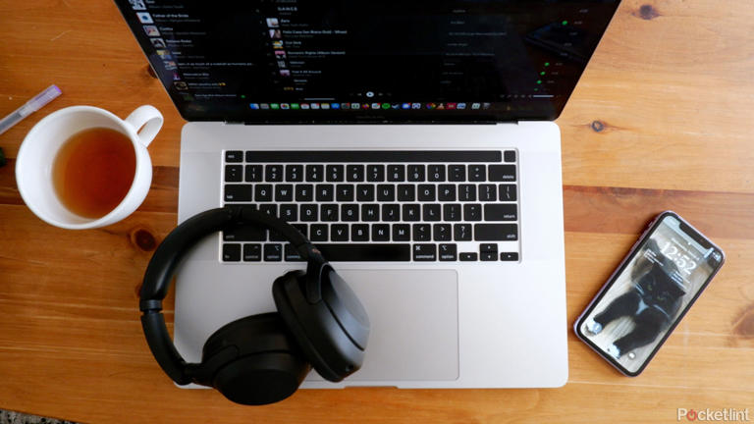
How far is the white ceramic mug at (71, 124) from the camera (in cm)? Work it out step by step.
Endpoints: (14, 168), (152, 168)
True size ≈ 15.6 cm
Apparent size = 152 - 14 = 138 px
Focal length ≈ 490 px
Depth = focal length * true size / apparent size = 490 * 15.6 / 138 = 55.4 cm
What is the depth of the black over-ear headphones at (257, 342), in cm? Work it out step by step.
Endpoints: (139, 308), (364, 308)
True size ≈ 23.3 cm
Apparent size = 364 - 139 = 225 px
Depth = focal length * true size / apparent size = 490 * 23.3 / 225 = 50.7 cm
